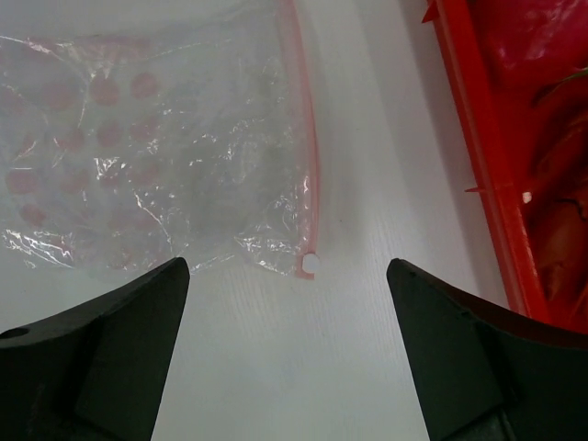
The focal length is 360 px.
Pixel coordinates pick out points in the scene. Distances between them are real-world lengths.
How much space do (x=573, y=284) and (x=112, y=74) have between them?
433mm

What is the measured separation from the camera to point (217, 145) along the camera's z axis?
1.056ft

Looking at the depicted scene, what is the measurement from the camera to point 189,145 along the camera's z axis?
1.067ft

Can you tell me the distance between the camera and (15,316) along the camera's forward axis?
1.186 feet

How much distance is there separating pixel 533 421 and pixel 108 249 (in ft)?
1.171

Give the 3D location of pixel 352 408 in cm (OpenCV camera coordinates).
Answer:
(5.2, 16.9, 32.5)

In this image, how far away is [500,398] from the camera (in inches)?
2.82

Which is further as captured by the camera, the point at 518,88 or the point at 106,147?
the point at 106,147

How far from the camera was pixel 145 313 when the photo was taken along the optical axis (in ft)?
0.347

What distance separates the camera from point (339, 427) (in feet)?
1.076

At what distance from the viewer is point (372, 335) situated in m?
0.318

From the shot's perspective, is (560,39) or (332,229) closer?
(560,39)

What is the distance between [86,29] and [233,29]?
141 mm

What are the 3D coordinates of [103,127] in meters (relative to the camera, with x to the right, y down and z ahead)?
(-0.180, -0.091, 0.334)

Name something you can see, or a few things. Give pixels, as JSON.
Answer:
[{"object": "clear zip-top bag", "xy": [156, 156]}]

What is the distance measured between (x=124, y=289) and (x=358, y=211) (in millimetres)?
231

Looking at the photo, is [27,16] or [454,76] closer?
[454,76]

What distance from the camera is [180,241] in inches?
13.12
